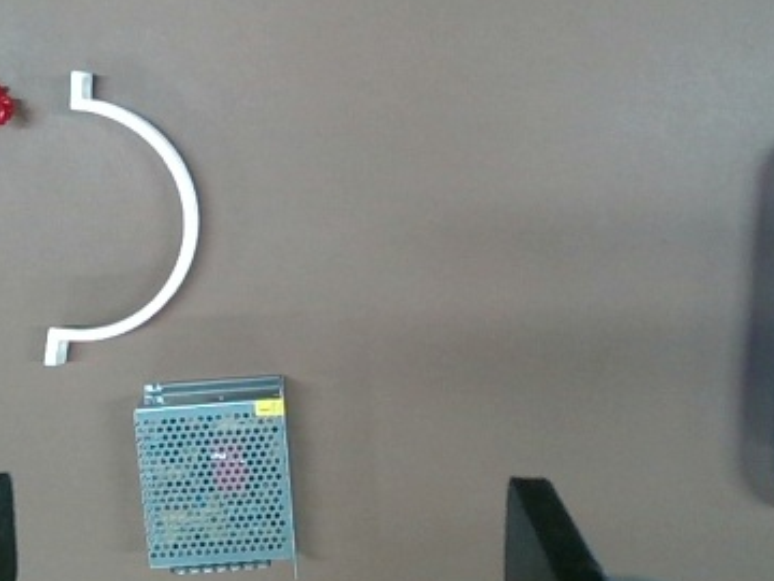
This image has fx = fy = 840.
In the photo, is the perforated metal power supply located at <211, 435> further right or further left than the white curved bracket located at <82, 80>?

right

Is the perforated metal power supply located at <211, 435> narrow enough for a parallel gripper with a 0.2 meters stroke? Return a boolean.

true

